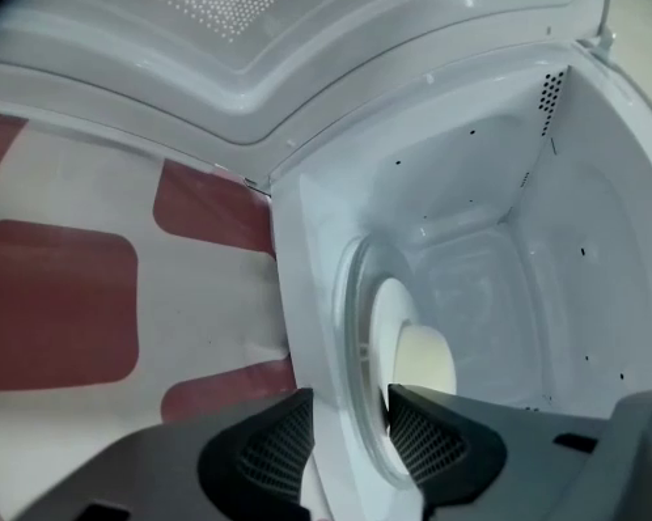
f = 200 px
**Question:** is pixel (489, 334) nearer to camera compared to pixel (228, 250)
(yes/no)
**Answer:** no

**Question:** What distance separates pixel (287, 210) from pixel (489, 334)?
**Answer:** 12.5 inches

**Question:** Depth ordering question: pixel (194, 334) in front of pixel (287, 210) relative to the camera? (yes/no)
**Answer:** yes

